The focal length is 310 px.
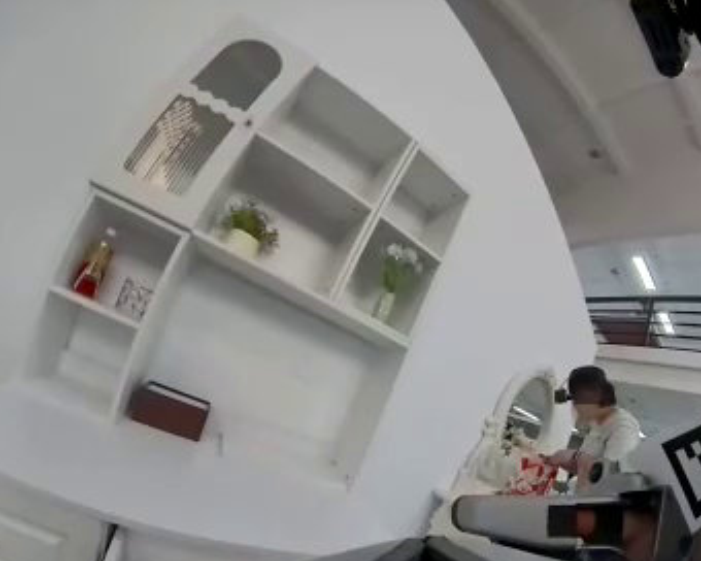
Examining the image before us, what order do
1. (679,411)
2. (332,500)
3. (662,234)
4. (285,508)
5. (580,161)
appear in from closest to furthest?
1. (285,508)
2. (332,500)
3. (679,411)
4. (662,234)
5. (580,161)

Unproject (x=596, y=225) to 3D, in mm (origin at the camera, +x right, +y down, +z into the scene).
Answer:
(4207, -1240, 4595)

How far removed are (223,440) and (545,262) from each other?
1.904 meters

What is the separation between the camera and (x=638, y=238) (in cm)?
386.5

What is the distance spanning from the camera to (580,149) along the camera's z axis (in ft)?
15.148

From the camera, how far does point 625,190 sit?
14.245 ft

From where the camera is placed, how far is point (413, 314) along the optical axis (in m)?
1.015

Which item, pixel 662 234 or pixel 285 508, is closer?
pixel 285 508

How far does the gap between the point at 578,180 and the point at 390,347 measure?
245.35 inches

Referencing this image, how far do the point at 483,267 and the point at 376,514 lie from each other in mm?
1277

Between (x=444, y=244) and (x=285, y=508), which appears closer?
(x=285, y=508)

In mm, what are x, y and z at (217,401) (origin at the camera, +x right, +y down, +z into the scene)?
(-444, 365, 945)

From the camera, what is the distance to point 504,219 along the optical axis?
158.3 centimetres

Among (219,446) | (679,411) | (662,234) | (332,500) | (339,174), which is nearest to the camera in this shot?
(332,500)

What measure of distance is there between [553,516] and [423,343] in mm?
1192

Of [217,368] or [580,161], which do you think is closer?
[217,368]

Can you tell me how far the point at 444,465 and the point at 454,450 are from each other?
90 millimetres

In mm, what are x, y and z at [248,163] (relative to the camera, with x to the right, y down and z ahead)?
(-322, -372, 1015)

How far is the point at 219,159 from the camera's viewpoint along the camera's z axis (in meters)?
0.829

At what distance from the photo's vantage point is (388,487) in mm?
1112

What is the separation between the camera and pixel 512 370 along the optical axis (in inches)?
58.58

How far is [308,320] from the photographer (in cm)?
110.6

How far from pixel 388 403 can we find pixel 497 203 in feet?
4.058
